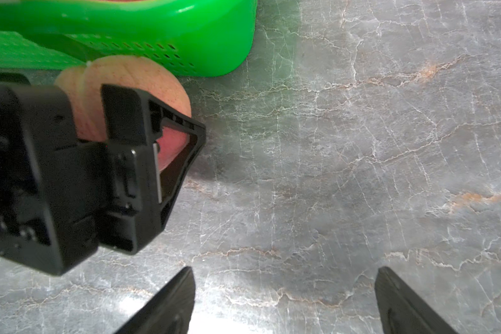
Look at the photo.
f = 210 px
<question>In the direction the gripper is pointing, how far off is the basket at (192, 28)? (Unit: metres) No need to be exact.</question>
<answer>0.05</answer>
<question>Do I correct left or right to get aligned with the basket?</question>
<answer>left</answer>
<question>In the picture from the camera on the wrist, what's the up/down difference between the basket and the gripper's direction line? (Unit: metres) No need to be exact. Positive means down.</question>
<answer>-0.09</answer>
